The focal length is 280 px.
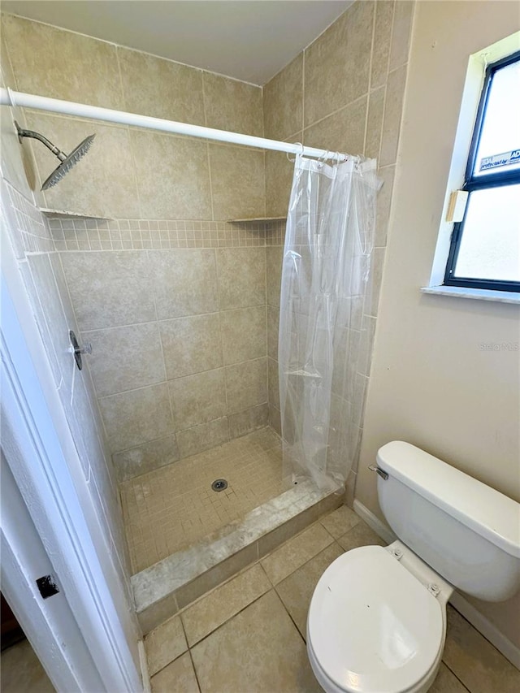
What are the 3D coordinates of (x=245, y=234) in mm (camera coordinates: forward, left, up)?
(1726, 88, 694)

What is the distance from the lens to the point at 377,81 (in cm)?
101

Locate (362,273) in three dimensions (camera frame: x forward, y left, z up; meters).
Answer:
(1.18, -0.44, 0.31)

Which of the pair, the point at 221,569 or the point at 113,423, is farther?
the point at 113,423

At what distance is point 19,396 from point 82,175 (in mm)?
1280

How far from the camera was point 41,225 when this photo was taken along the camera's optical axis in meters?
1.00

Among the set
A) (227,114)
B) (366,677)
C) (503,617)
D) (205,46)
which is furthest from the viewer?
(227,114)

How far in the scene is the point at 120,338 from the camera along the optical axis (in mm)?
1523

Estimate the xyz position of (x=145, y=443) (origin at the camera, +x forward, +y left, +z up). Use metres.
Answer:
(1.74, 0.72, -0.61)

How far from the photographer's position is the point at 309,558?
4.36 ft

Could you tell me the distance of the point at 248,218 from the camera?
66.4 inches

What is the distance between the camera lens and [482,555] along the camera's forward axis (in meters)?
0.81

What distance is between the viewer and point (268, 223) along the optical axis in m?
1.74

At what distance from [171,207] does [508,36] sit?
4.43 ft

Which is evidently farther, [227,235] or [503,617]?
[227,235]

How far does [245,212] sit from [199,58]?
0.69m

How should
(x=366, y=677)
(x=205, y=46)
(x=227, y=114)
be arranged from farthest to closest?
(x=227, y=114) > (x=205, y=46) > (x=366, y=677)

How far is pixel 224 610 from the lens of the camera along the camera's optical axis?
1.15m

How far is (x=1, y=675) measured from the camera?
0.91 meters

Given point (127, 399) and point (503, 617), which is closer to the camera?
point (503, 617)

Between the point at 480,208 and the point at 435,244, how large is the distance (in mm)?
156

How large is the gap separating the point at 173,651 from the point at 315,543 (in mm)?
713

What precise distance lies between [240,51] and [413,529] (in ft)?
6.97
